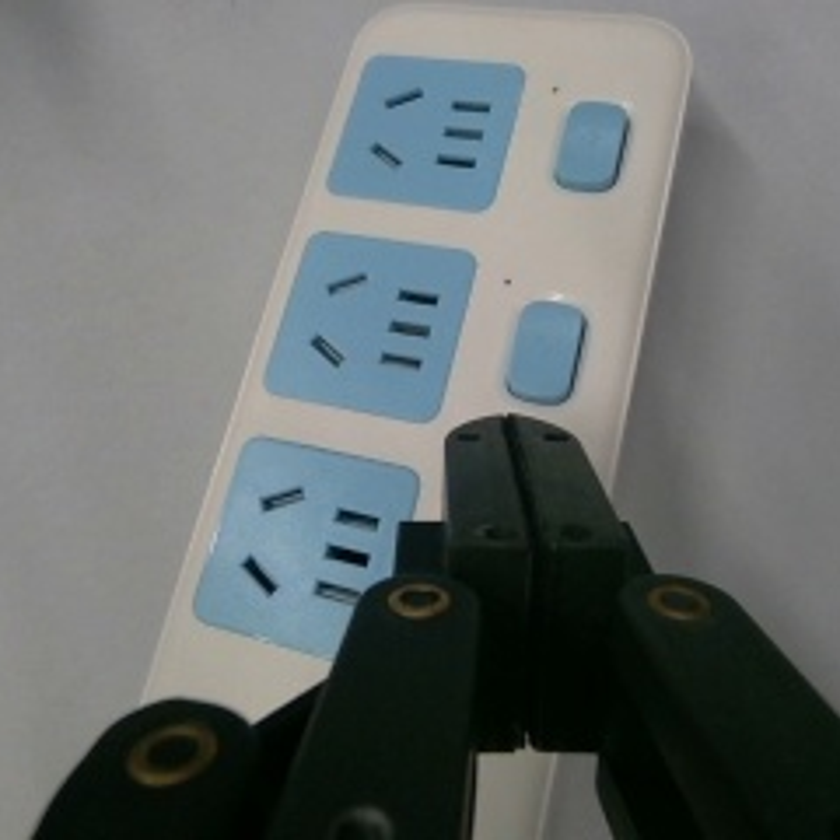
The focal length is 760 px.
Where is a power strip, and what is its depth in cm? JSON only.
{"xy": [460, 295], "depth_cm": 13.9}
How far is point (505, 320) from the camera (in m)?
0.137
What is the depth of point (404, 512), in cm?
13.0
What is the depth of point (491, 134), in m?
0.148
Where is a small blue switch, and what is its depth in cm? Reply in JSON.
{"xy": [554, 323], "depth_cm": 13.3}
